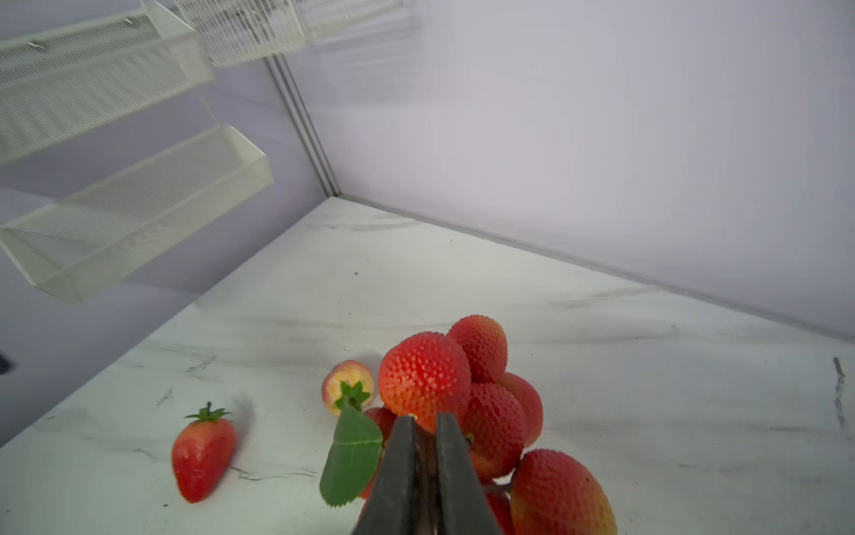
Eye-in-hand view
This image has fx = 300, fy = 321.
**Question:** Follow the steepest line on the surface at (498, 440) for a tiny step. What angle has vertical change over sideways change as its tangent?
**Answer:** 39 deg.

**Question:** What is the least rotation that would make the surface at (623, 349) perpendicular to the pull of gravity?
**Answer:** 0 deg.

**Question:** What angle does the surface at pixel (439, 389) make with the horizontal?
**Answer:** 34 deg.

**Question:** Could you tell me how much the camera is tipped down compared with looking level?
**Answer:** 42 deg.

